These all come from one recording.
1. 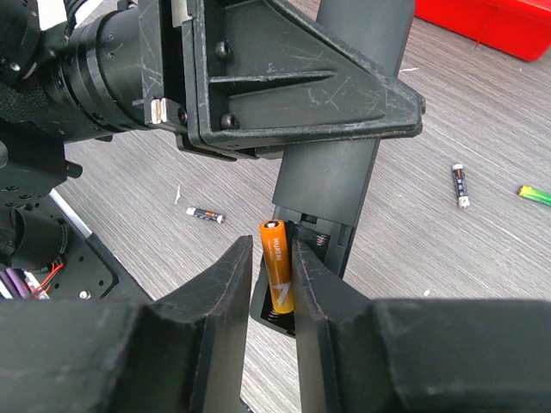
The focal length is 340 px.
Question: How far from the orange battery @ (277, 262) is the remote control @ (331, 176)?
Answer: Roughly 42 mm

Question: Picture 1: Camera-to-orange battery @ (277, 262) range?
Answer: Roughly 141 mm

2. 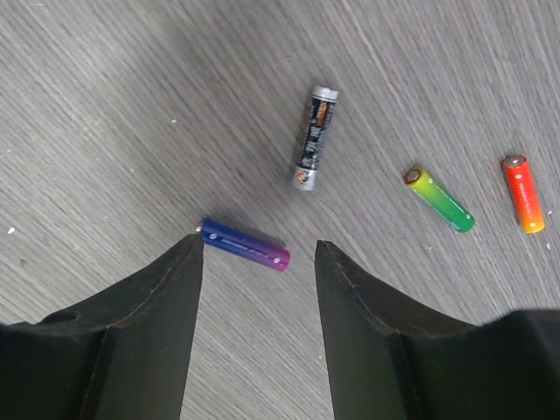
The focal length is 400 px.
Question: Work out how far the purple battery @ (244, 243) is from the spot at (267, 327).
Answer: Roughly 54 mm

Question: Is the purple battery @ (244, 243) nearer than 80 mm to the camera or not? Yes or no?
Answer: No

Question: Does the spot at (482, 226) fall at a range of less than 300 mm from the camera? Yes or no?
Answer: Yes

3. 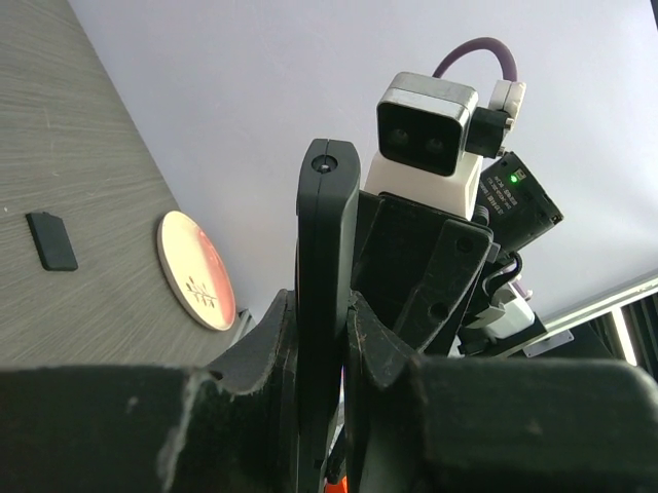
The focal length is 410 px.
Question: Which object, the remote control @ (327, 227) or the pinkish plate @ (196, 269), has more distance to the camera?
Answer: The pinkish plate

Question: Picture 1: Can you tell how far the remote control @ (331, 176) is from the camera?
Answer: Roughly 136 mm

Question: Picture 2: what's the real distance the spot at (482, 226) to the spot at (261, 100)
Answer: Roughly 134 mm

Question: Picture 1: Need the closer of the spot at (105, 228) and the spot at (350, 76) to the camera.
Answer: The spot at (350, 76)

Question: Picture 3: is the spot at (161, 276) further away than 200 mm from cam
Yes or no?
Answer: Yes

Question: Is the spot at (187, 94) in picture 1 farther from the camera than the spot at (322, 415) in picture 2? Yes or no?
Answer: No

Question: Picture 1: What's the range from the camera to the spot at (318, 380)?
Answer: Roughly 66 mm

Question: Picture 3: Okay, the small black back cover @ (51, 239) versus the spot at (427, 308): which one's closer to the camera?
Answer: The spot at (427, 308)

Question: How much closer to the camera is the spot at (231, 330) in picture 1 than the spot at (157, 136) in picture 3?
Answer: 631 mm

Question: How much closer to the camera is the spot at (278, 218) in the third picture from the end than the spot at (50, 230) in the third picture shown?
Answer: 228 mm

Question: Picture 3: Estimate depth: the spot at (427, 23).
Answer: Roughly 704 mm

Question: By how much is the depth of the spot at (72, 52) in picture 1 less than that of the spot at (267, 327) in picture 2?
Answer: 45 mm

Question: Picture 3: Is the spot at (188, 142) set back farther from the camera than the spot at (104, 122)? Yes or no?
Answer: Yes

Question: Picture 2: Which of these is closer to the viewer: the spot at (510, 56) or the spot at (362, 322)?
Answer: The spot at (362, 322)

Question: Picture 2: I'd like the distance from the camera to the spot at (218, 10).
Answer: Roughly 140 mm

